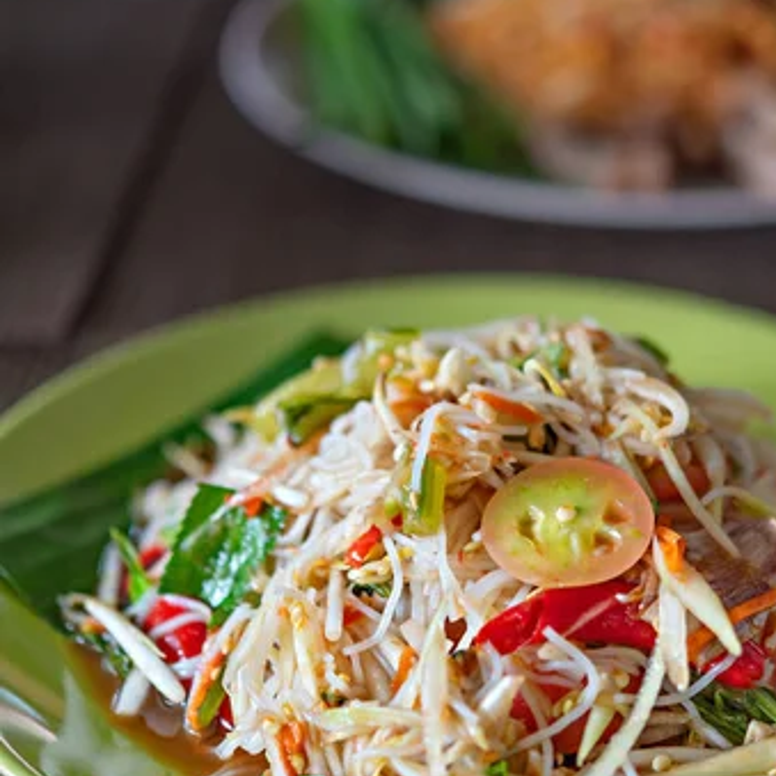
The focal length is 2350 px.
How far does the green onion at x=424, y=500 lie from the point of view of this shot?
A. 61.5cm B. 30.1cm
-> A
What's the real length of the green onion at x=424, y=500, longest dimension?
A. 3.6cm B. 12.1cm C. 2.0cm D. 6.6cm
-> C
